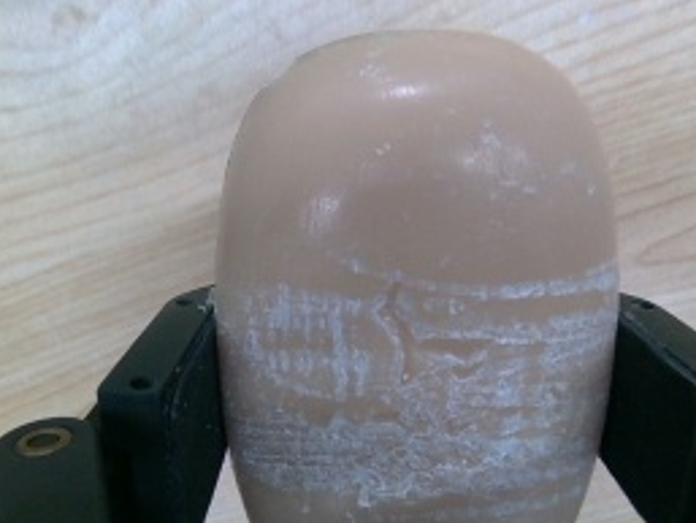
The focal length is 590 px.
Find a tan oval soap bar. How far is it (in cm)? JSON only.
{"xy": [415, 280], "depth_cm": 6.3}
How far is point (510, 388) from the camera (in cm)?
6.7
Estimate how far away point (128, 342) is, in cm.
16.2
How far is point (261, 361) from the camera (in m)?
0.069
